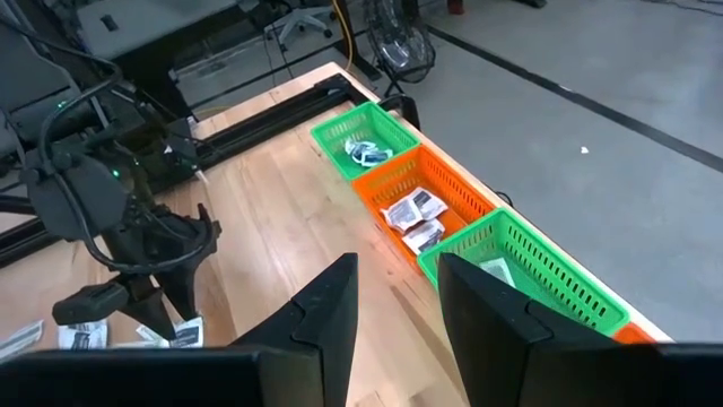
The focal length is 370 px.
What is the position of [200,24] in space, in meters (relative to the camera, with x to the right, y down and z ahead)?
(-0.407, -0.434, 0.878)

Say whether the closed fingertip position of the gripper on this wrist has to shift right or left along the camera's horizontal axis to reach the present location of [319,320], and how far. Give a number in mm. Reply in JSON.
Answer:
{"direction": "left", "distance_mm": 19}

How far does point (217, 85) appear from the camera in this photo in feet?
9.577

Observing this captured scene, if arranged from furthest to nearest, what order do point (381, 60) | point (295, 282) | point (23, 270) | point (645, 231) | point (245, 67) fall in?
point (245, 67)
point (381, 60)
point (645, 231)
point (23, 270)
point (295, 282)

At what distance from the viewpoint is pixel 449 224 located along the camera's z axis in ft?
1.497

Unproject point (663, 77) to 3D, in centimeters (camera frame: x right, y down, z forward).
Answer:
(150.3, -64.3, 184.6)

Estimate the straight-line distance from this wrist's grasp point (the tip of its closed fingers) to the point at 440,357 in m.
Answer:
0.284

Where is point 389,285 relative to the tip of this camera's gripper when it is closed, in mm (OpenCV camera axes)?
(13, 75, 312)

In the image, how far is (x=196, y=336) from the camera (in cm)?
42.8

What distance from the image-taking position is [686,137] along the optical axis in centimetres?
155.4

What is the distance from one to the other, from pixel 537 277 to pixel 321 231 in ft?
0.893

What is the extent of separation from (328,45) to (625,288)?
2665 mm

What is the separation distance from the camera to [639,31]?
2.171 meters

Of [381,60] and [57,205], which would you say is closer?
[57,205]

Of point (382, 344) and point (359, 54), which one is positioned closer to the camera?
point (382, 344)

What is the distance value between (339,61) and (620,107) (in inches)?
73.96

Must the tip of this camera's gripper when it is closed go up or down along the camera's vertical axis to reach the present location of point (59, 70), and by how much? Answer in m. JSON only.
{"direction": "up", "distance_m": 0.136}

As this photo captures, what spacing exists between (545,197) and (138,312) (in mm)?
1499

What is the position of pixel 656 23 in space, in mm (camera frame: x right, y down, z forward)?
(1737, -1088, 2185)

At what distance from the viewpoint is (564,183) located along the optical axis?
153.2 centimetres

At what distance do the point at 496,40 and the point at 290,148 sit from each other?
7.642ft

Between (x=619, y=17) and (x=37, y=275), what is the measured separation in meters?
3.060

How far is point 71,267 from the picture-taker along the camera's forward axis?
0.560 metres

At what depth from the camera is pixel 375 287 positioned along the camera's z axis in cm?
42.3

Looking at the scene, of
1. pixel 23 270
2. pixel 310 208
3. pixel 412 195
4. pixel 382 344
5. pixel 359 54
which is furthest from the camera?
pixel 359 54

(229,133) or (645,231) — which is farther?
(645,231)

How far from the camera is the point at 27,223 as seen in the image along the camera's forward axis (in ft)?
2.086
